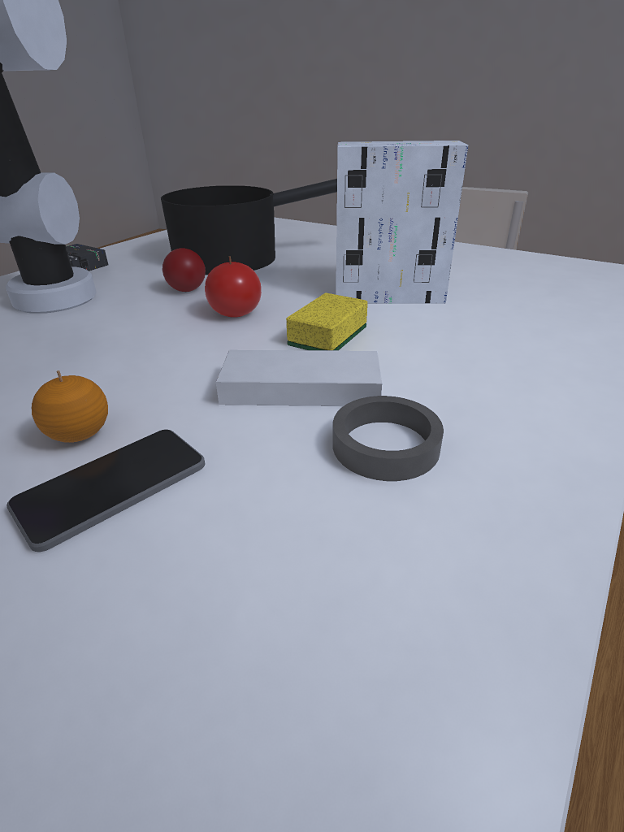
1. Need depth of point [553, 49] from the camera.
(1) 201.1 inches
(2) 110.0 inches
2
2. Let me know the depth of the ball at [184, 270].
(1) 17.6 inches
(2) 29.7 inches
(3) 50.1 inches
(4) 84.6 inches
2
3. Could you estimate how far the box at [397, 218] is from the camera?
(1) 26.6 inches
(2) 17.2 inches
(3) 40.9 inches
(4) 11.2 inches
1
